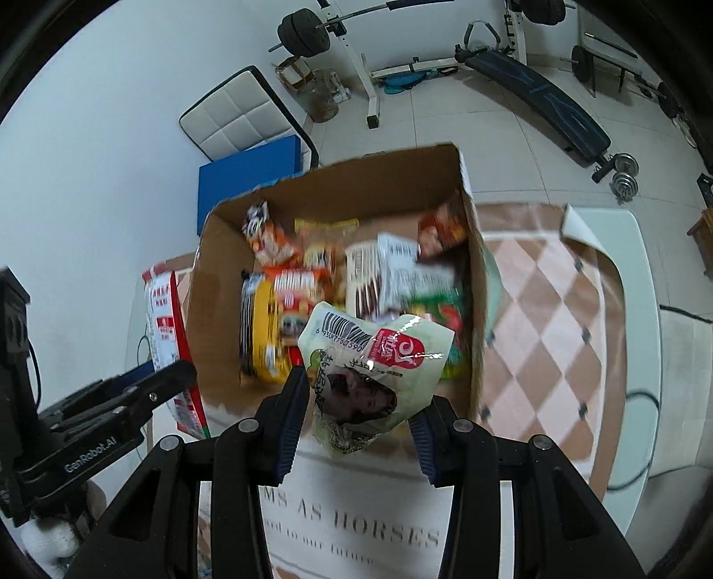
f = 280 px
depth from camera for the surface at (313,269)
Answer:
27.8 centimetres.
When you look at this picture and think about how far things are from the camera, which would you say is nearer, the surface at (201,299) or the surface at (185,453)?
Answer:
The surface at (185,453).
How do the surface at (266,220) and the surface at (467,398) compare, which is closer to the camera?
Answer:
The surface at (467,398).
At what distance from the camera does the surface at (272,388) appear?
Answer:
34.3 centimetres.
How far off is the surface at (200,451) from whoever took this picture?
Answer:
6.6 centimetres.
